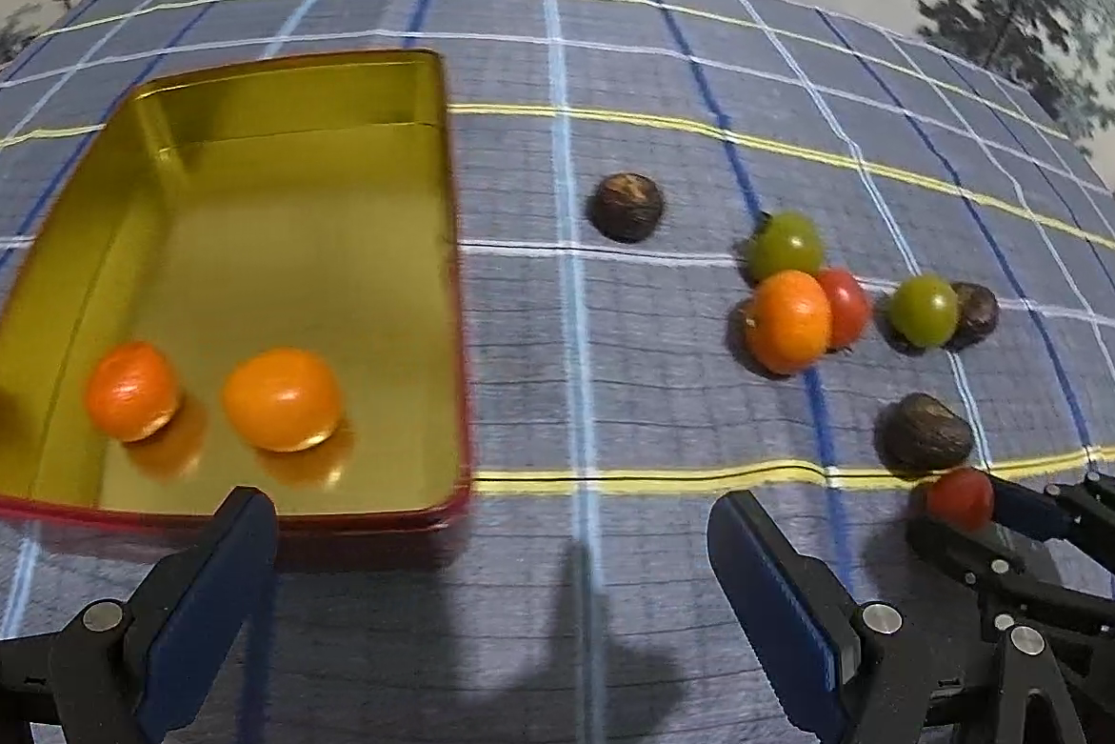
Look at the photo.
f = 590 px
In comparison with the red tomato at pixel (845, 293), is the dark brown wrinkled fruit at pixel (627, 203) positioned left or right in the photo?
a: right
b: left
b
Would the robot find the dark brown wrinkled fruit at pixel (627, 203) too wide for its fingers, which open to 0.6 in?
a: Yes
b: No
a
